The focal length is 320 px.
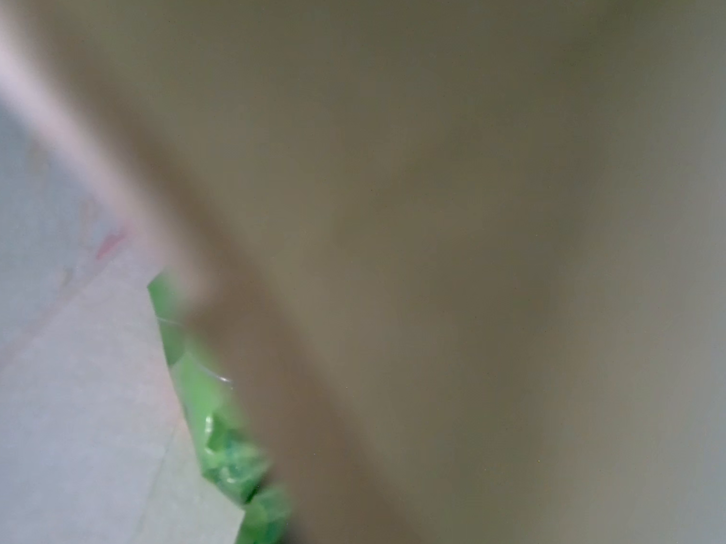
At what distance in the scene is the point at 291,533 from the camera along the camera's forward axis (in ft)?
0.465

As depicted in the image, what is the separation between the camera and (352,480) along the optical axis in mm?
101

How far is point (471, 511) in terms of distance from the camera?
68mm

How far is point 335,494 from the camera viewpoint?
76 mm
